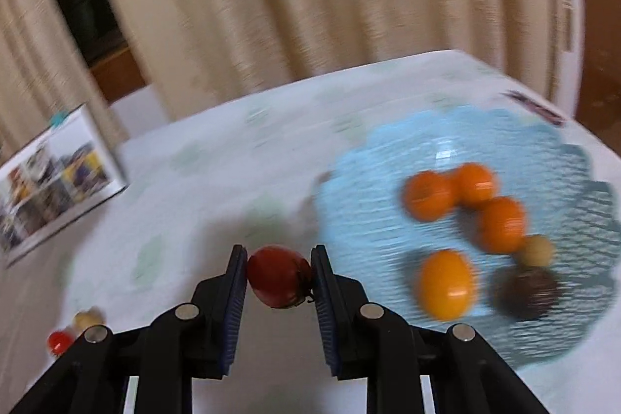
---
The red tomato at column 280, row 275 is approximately 1 inch in width.
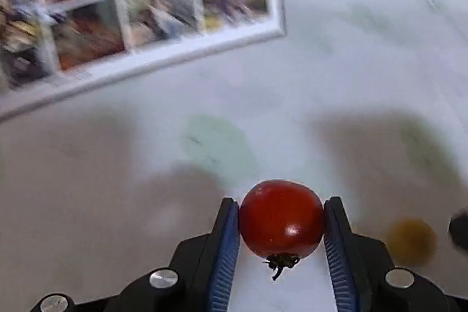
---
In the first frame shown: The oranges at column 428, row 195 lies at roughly 8 inches from the camera.
